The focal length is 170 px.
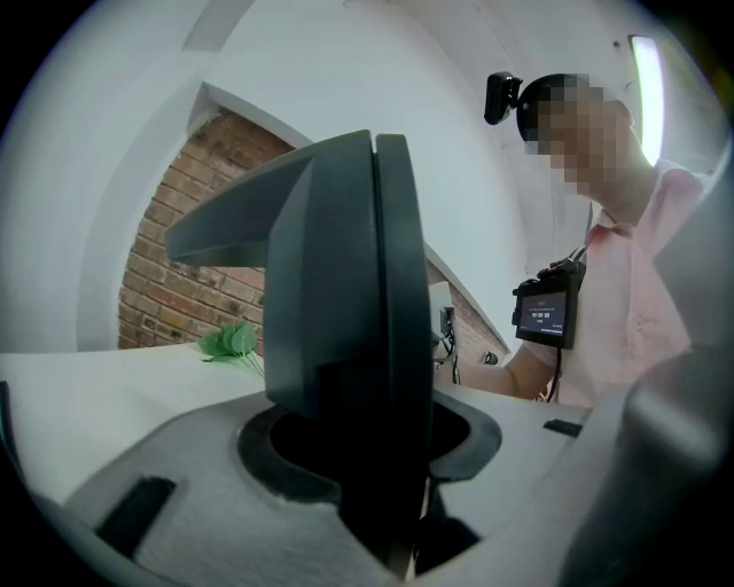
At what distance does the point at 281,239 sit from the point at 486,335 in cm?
258.9

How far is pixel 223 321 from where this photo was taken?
0.492 m

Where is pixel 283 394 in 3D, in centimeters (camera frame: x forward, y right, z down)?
(6.6, -3.7, 4.7)

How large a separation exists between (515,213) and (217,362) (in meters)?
2.718

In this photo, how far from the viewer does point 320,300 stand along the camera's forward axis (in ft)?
0.221

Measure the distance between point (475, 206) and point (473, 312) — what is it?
1.006 metres

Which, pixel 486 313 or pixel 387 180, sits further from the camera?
pixel 486 313

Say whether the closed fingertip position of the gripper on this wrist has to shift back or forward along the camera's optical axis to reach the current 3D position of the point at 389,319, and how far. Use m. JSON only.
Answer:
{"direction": "back", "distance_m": 0.048}

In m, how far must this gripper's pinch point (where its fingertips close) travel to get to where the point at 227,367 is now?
0.446

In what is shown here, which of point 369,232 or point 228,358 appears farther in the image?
point 228,358

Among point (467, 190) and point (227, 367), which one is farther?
point (467, 190)

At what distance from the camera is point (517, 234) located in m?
1.718

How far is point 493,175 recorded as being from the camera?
1152 millimetres

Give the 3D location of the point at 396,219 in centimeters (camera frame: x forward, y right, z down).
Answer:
(6.6, 1.2, -2.9)

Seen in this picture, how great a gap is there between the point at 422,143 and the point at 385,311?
987mm

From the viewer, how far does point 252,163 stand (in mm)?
450

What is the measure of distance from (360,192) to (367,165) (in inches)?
0.59

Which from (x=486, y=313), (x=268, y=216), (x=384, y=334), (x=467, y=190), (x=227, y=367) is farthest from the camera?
(x=486, y=313)

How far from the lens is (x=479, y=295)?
1296mm

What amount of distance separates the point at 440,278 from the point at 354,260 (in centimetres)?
117.3

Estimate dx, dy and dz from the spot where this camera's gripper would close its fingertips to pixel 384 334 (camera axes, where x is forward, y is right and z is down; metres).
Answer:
(-0.048, -0.001, -0.038)

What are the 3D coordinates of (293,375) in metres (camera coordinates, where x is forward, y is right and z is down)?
(0.066, -0.031, 0.036)

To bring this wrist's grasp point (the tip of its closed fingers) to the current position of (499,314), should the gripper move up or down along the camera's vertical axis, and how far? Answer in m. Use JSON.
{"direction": "down", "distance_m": 0.234}

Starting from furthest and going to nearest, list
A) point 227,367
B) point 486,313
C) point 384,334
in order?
point 486,313, point 227,367, point 384,334

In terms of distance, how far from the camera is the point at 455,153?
32.60 inches

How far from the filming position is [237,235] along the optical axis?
0.290 ft

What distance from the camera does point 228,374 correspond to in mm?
325
